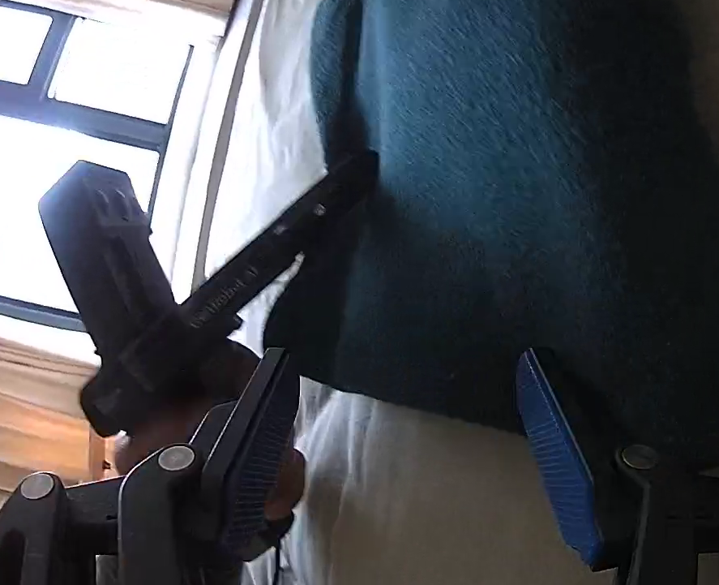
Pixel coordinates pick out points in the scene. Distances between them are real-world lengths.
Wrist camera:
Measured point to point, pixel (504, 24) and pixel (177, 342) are 6.2 inches apart.
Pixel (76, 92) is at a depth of 87.7 inches.
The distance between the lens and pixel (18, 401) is 72.3 inches.
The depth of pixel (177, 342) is 7.2 inches.
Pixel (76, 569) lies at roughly 2.5 inches from the camera.
